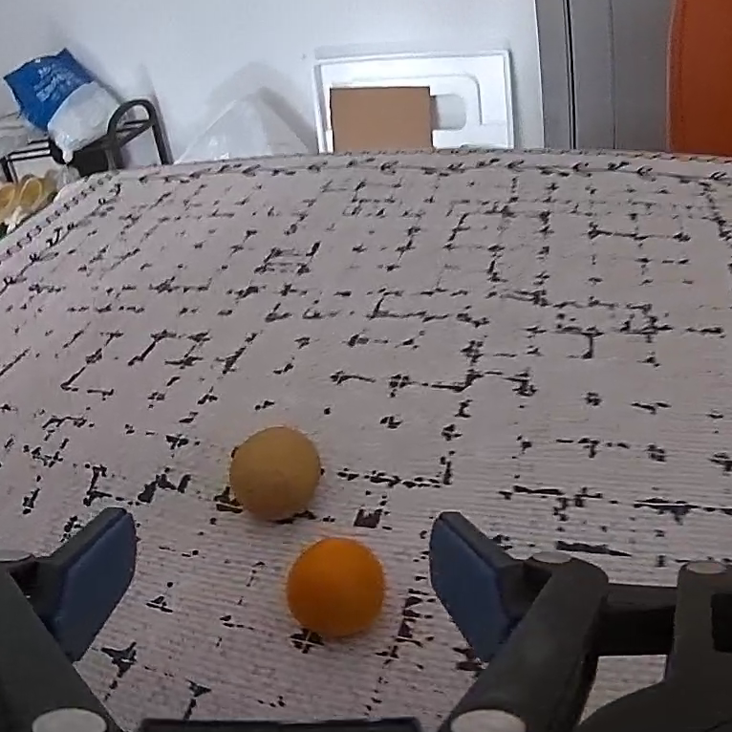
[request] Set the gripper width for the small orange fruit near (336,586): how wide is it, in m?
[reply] 0.024 meters
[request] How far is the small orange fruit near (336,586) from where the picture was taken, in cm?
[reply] 16.6 centimeters
